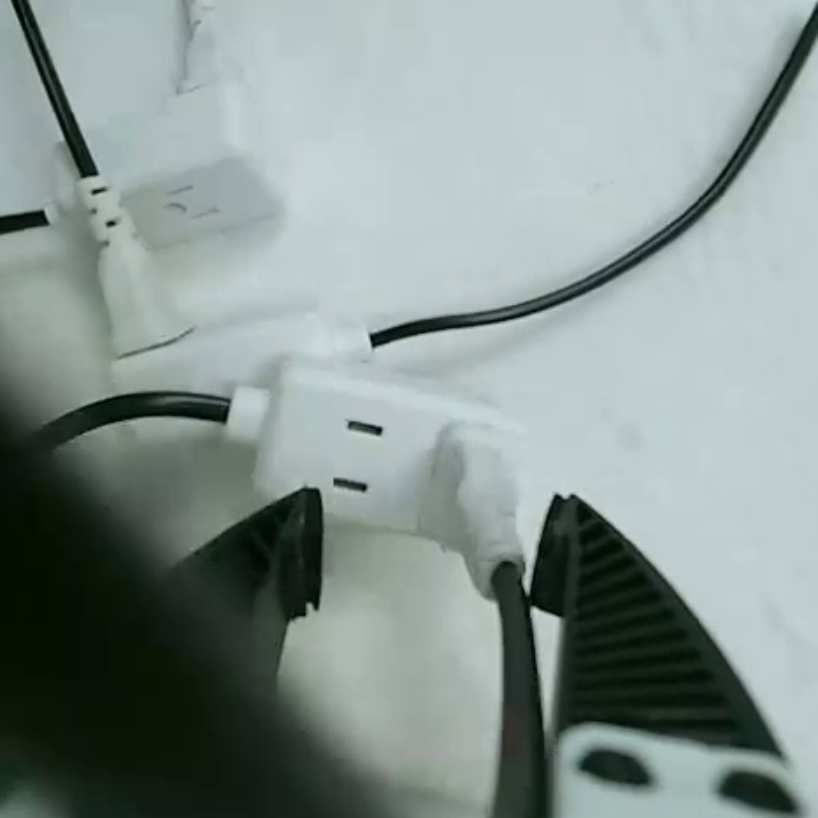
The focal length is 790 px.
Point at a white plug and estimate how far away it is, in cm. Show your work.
Pixel: (402, 455)
Edge pixels: (358, 522), (422, 382)
Apparent span = √((422 − 358)² + (522 − 382)²) = 154 px
Physical span ≈ 3.0 cm
Depth = focal length × physical span ÷ apparent span = 790 × 3.0 ÷ 154 = 15.4 cm
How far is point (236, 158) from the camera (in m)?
0.176
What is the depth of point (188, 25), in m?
0.212
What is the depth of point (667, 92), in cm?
18.4
